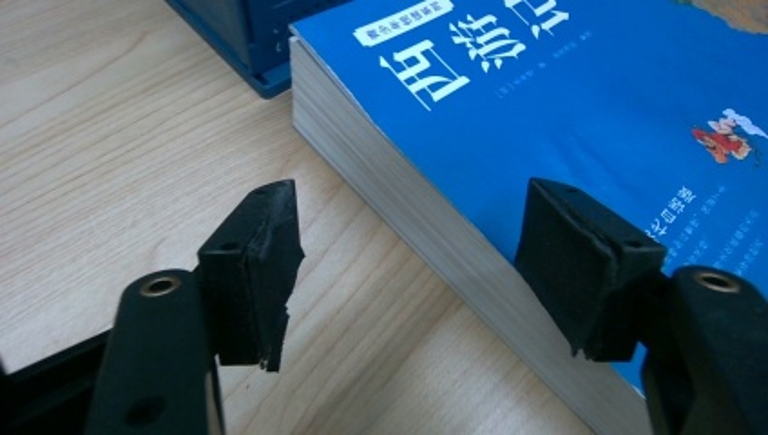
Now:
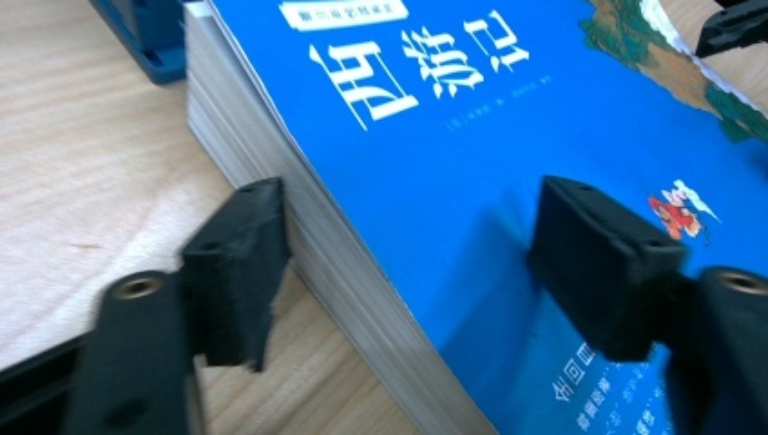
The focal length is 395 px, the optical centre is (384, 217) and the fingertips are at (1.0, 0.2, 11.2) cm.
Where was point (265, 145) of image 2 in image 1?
[358, 131]
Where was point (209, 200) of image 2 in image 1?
[317, 179]
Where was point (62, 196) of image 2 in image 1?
[221, 189]
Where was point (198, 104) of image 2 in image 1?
[300, 107]
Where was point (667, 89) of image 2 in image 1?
[722, 19]
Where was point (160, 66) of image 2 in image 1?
[267, 84]
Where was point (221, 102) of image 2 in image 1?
[319, 102]
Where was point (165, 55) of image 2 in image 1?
[270, 75]
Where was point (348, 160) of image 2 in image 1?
[422, 132]
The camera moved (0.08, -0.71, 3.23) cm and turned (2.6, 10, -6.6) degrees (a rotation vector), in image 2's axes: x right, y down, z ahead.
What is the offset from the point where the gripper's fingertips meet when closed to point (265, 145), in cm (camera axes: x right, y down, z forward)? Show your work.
Same point in image 1: (358, 131)
Lens distortion: small
Corrected for the turn = (358, 131) rotated by (-2.6, -10, 6.6) degrees = (297, 141)
Parallax in x = 297 − 265 = 32 px
Pixels from centre = 297 − 384 = -87 px
Depth = (focal length × move right − pixels from centre × move ahead) ÷ parallax = (395 × 0.08 − (-87) × 3.23) ÷ 32 = (31.6 − (-281.01)) ÷ 32 = 312.61 ÷ 32 = 9.8 cm
Right of the camera = (x − centre x) × depth ÷ focal length = (265 − 384) × 9.8 ÷ 395 = -3.0 cm
Down from the camera = (y − centre y) × depth ÷ focal length = (145 − 217) × 9.8 ÷ 395 = -1.8 cm
From the fingertips = (right, down, depth) − fingertips = (-3.0, -1.8, 9.8) − (1.0, 0.2, 11.2) = (-4.0, -2.0, -1.4) cm
Between the fingers? no
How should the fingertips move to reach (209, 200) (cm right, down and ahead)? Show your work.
Same point in image 1: (317, 179)
Lens distortion: small
Corrected for the turn = (317, 179) rotated by (-2.6, -10, 6.6) degrees = (248, 184)
Parallax in x = 248 − 209 = 39 px
Pixels from centre = 248 − 384 = -136 px
Depth = (focal length × move right − pixels from centre × move ahead) ÷ parallax = (395 × 0.08 − (-136) × 3.23) ÷ 39 = (31.6 − (-439.28)) ÷ 39 = 470.88 ÷ 39 = 12.1 cm
Right of the camera = (x − centre x) × depth ÷ focal length = (209 − 384) × 12.1 ÷ 395 = -5.4 cm
Down from the camera = (y − centre y) × depth ÷ focal length = (200 − 217) × 12.1 ÷ 395 = -0.5 cm
From the fingertips = (right, down, depth) − fingertips = (-5.4, -0.5, 12.1) − (1.0, 0.2, 11.2) = (-6.4, -0.7, 0.9) cm
Between the fingers? no
